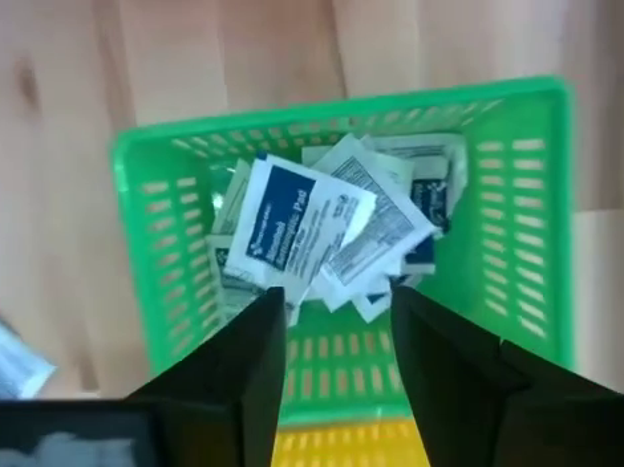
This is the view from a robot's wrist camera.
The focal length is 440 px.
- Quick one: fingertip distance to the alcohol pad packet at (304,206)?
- 6cm.
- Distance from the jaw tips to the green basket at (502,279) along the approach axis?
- 7cm.
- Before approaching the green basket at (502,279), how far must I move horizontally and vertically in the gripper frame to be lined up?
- Right 7cm; down 3cm.
